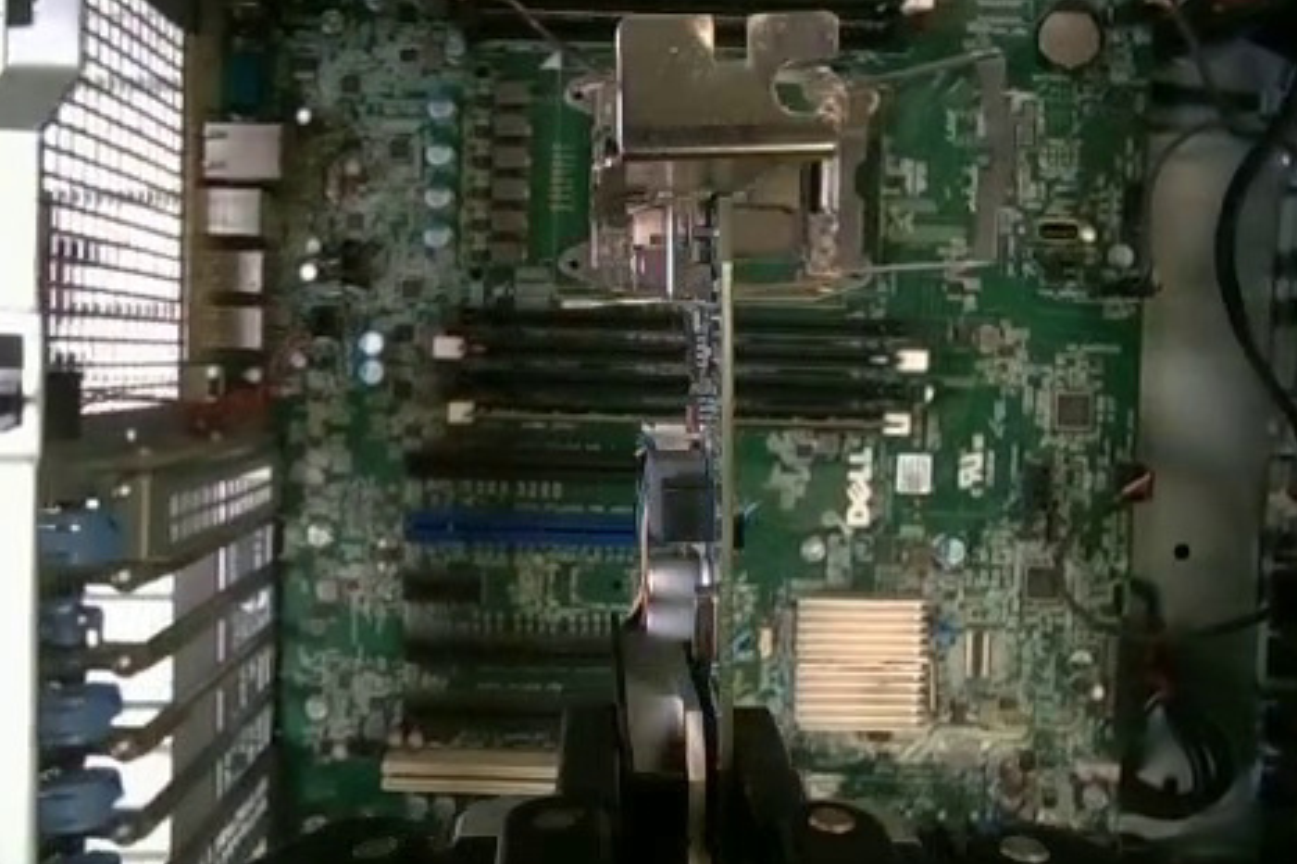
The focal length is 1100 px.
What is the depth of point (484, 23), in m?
0.356
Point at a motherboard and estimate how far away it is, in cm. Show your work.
Location: (473, 362)
Opposite edges: (271, 360), (1138, 366)
Apparent size = sqrt((1138 - 271)^2 + (366 - 360)^2) = 867 px
True size ≈ 28.5 cm
Depth = focal length * true size / apparent size = 1100 * 28.5 / 867 = 36.2 cm
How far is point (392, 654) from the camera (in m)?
0.367
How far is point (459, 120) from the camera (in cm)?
35.8
